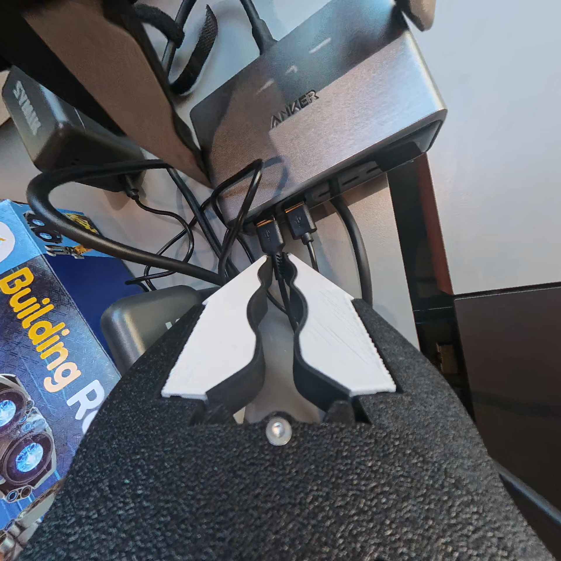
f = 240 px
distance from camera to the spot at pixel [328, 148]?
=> 10.8cm.
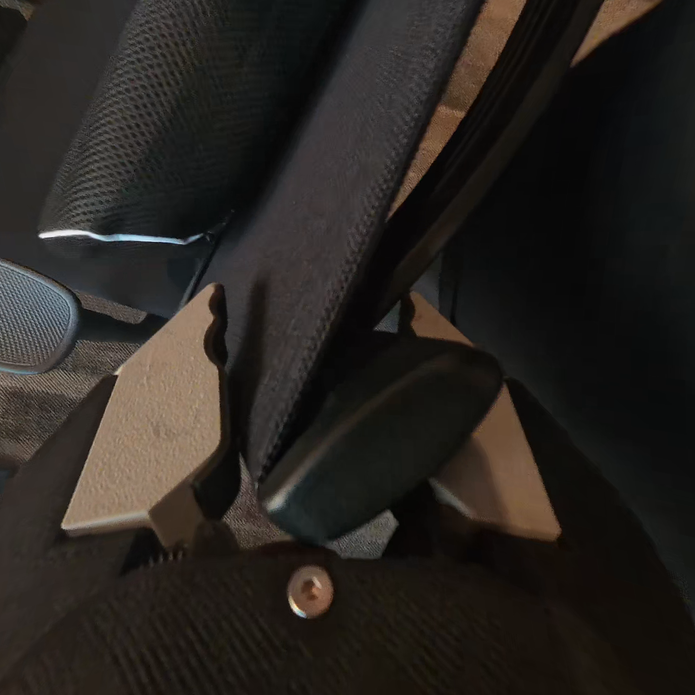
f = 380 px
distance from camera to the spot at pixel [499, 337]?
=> 25.2cm.
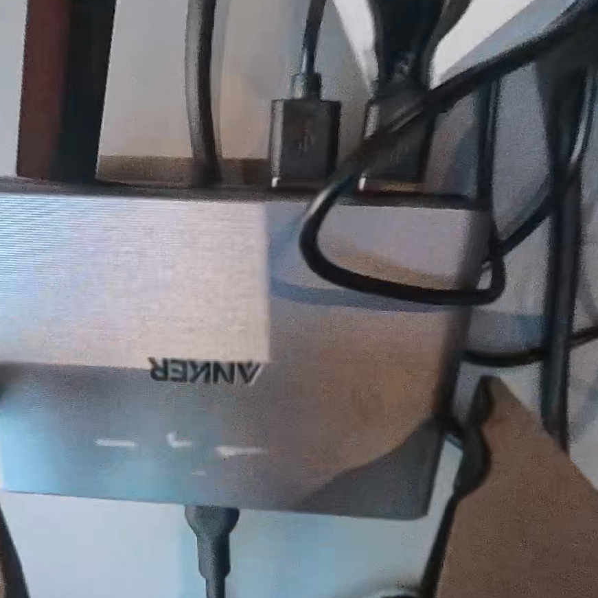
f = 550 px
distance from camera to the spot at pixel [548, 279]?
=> 16.5cm.
